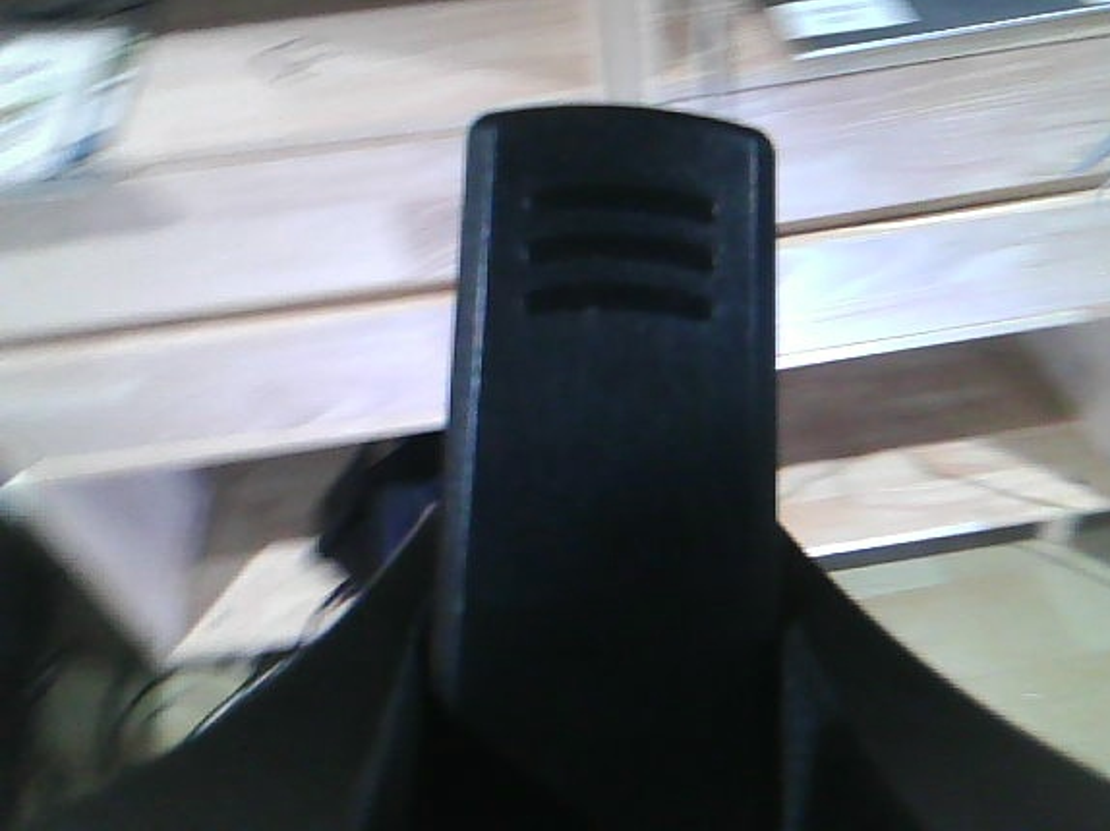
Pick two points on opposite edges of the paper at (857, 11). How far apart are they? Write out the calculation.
Physical size ≈ 9.2 cm
Endpoints: (777, 23), (910, 4)
Apparent size = sqrt((910 - 777)^2 + (23 - 4)^2) = 134 px
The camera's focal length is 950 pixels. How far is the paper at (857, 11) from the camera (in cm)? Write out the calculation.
Distance from the camera = focal length * physical size / apparent size = 950 * 9.2 / 134 = 65.2 cm
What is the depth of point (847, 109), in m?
0.700
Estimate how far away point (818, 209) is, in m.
0.759
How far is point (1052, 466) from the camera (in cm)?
114.5
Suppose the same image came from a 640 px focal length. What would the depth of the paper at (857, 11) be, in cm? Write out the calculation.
Distance from the camera = focal length * physical size / apparent size = 640 * 9.2 / 134 = 43.9 cm
